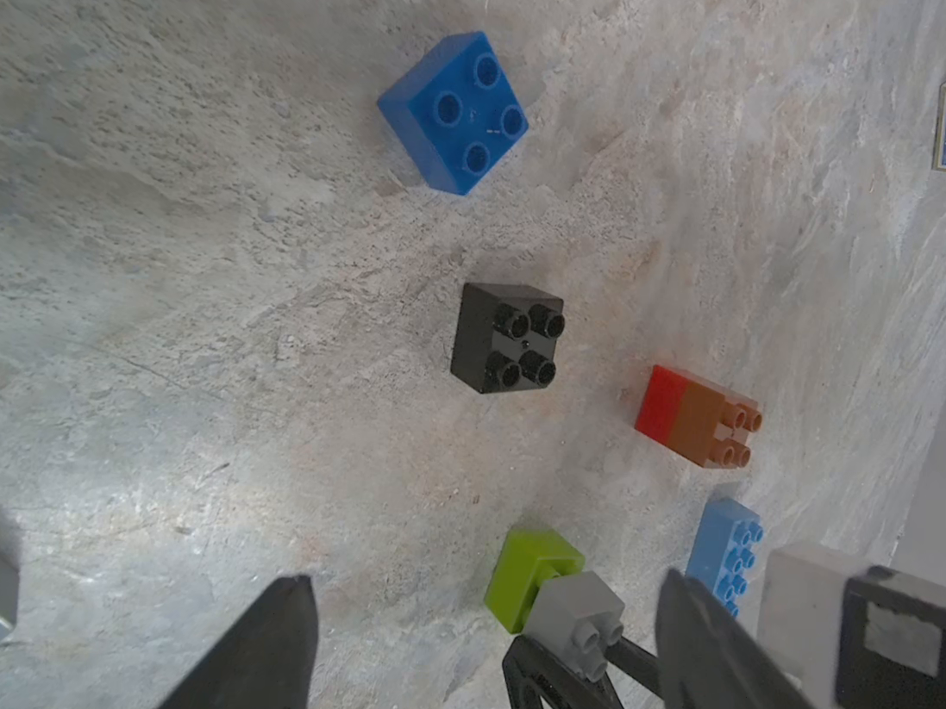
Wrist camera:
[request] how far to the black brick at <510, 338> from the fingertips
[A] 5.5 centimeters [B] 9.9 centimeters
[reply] [B] 9.9 centimeters
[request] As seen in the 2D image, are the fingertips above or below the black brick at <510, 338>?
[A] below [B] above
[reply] [A] below
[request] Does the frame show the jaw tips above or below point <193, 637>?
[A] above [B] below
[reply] [A] above
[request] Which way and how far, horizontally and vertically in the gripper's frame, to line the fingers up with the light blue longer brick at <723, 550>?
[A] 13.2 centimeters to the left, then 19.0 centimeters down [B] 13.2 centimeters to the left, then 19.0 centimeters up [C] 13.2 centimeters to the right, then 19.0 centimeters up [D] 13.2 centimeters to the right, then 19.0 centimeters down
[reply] [D] 13.2 centimeters to the right, then 19.0 centimeters down
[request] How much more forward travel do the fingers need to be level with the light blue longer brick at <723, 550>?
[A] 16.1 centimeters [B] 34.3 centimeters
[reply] [A] 16.1 centimeters
